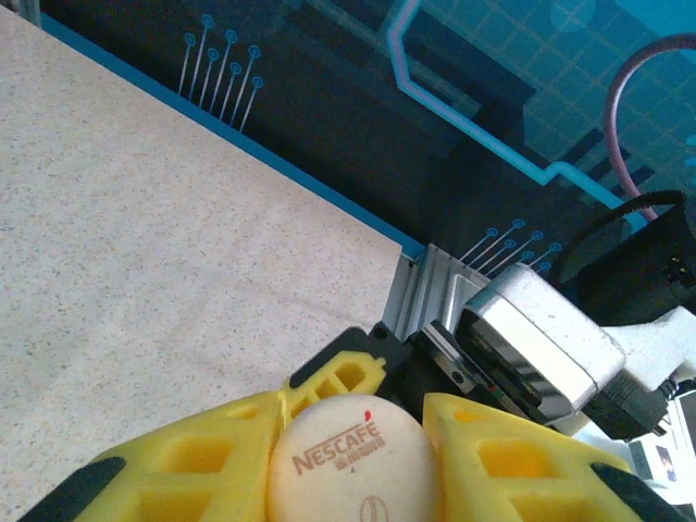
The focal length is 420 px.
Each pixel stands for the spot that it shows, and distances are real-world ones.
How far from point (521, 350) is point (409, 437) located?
0.058m

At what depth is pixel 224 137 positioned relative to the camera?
663 millimetres

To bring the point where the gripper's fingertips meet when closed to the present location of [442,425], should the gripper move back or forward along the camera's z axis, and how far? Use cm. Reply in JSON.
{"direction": "back", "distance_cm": 1.7}

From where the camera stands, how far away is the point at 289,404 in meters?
0.165

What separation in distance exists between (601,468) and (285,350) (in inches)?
18.24

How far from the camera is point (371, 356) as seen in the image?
0.176 meters

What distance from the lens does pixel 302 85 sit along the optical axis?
1.966ft

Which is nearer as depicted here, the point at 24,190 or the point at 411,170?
the point at 24,190

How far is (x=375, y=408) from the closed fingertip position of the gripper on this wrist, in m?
0.015

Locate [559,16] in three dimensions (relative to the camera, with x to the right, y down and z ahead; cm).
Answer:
(23.1, -26.6, 45.7)

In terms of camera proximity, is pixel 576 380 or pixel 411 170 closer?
pixel 576 380

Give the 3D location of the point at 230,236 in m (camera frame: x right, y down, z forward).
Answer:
(-0.155, -0.031, 0.557)

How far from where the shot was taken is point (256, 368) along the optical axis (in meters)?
0.475

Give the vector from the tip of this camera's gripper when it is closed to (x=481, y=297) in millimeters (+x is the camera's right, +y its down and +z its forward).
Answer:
(39, -23, 34)

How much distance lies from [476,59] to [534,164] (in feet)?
0.548

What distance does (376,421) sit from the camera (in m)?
0.078

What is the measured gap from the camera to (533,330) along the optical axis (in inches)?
4.75

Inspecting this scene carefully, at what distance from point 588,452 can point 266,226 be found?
1.818 ft

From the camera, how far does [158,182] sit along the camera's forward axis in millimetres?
552

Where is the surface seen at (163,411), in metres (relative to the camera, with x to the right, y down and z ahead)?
(-0.179, 0.147, 0.409)

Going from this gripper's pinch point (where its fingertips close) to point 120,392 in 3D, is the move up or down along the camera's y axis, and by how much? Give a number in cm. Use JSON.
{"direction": "down", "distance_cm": 9.2}

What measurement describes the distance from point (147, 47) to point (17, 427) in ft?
1.761

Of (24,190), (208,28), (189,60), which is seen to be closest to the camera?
(24,190)

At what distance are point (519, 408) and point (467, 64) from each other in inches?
18.88

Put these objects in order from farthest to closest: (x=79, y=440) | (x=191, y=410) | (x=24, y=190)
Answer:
(x=24, y=190) > (x=191, y=410) > (x=79, y=440)

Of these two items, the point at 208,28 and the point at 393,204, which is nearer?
the point at 208,28

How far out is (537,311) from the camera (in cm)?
12.3
